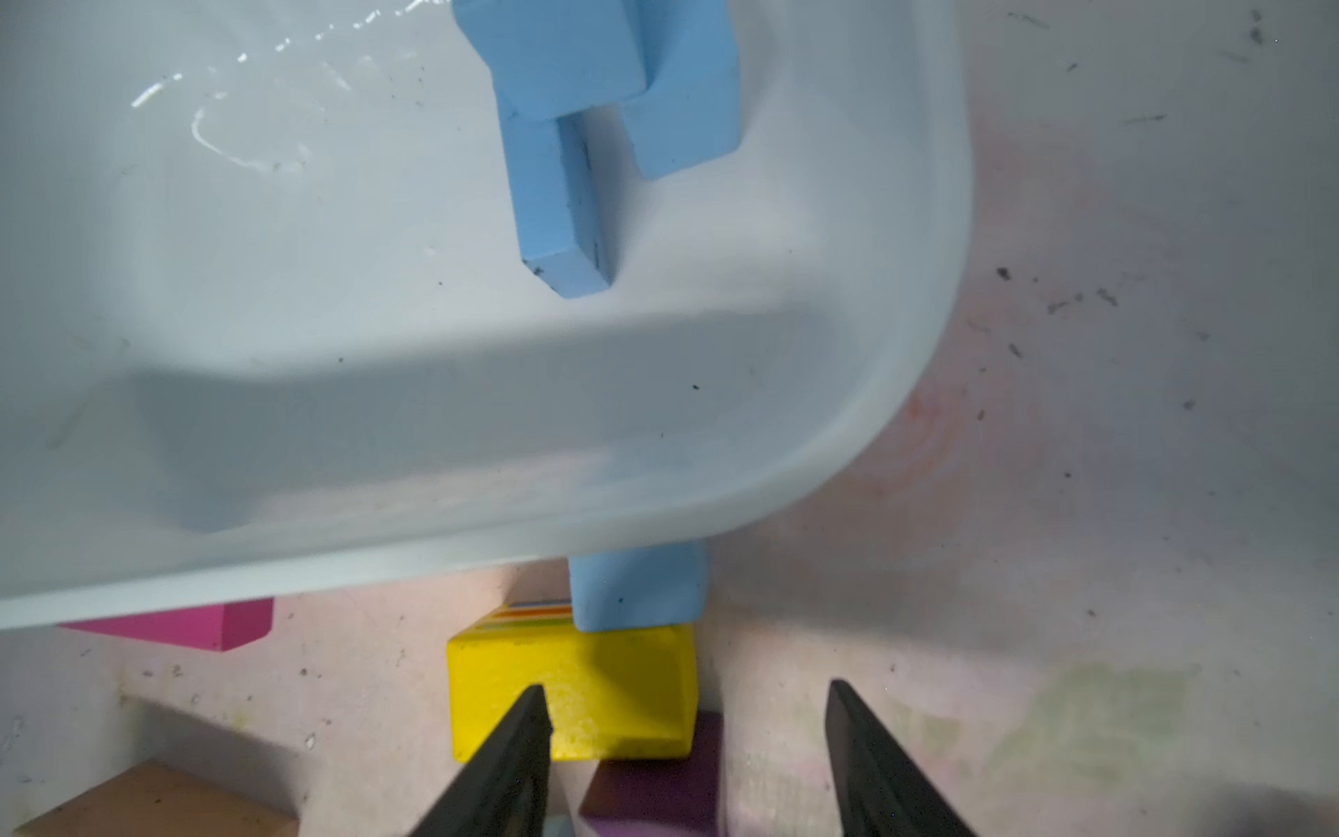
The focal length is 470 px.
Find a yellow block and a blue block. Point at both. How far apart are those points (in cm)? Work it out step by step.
Yellow block: at (609, 681), depth ≈ 10.9 cm
Blue block: at (637, 588), depth ≈ 10.7 cm
Gap across the image ≈ 2.2 cm
Depth gap = 10.9 − 10.7 = 0.2 cm
Distance = √(gap across the image² + depth gap²) = √(2.2² + 0.2²) = 2.2 cm
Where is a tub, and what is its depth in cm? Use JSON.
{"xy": [436, 449], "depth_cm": 14.1}
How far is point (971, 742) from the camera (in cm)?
12.5
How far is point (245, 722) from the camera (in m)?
0.150
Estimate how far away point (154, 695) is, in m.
0.154
